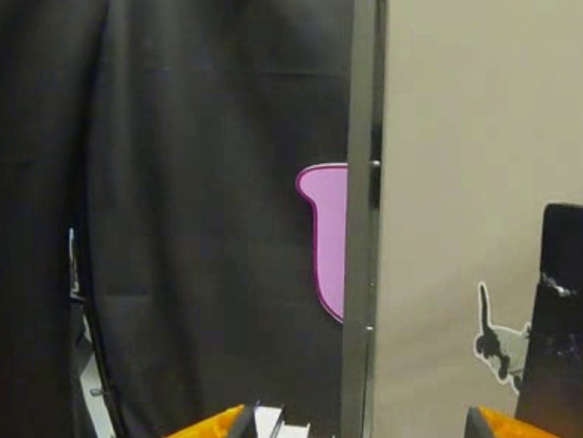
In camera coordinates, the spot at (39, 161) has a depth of 21.4 inches.
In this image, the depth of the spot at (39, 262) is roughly 22.0 inches.
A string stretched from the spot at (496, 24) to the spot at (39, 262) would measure 23.2 inches.
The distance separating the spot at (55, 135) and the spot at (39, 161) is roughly 1.9 inches.
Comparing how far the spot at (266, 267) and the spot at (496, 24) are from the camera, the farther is the spot at (266, 267).
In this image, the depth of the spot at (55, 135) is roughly 22.3 inches.
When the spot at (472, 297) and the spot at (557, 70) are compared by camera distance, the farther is the spot at (472, 297).
